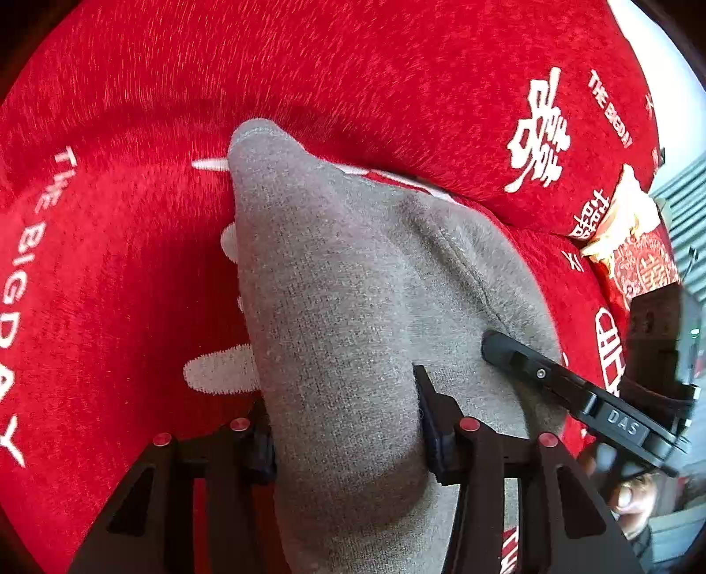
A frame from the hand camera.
Judging by eye, the surface at <273, 247> is 4 inches from the camera.
The camera is separated from the surface at <556, 274> by 17 inches.
The range from the camera to the surface at <283, 97> is 6 inches.
The z-distance from the camera to the surface at <441, 135> is 9 inches.
From the lens, the surface at <399, 449> is about 3 inches away.
The estimated depth of the surface at <391, 330> from the camera is 4 inches.
In this image, the depth of the surface at <467, 398> is roughly 5 inches.
